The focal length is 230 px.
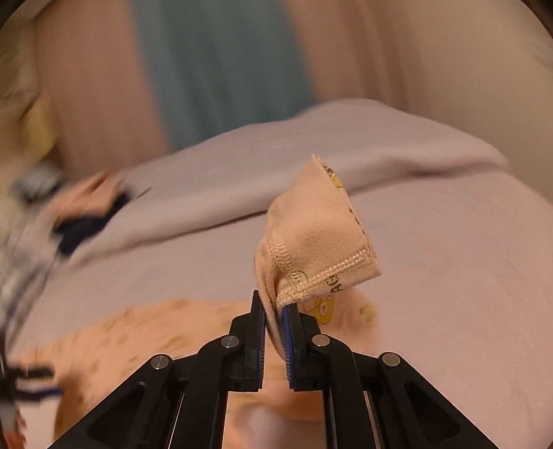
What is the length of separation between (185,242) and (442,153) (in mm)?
591

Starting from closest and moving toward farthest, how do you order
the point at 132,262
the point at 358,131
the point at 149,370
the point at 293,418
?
the point at 149,370 < the point at 293,418 < the point at 132,262 < the point at 358,131

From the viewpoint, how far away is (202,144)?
0.931 m

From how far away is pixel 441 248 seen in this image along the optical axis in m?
0.261

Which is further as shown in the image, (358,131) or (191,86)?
(191,86)

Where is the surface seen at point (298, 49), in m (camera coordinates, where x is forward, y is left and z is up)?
(0.851, -0.109, 0.833)

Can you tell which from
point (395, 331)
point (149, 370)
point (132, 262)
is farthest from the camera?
point (132, 262)

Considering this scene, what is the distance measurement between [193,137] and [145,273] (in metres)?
0.779

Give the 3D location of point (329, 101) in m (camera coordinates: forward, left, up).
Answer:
(1.011, -0.263, 0.619)

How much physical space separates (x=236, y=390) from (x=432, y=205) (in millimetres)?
415

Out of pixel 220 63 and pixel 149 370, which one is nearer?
pixel 149 370

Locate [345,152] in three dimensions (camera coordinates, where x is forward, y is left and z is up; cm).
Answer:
(46.9, -15.0, 15.9)

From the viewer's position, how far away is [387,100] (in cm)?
99.7

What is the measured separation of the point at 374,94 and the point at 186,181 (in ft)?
3.345

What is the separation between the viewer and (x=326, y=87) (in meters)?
0.964

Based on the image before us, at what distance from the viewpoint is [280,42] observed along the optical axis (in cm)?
82.2

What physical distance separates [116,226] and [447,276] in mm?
682

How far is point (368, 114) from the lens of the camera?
2.420 feet

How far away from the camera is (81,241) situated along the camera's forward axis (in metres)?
0.479

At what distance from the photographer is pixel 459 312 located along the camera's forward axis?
0.585ft

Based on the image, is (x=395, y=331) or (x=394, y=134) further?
(x=394, y=134)

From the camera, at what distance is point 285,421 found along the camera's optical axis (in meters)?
0.145

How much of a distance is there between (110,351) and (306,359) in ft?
1.109
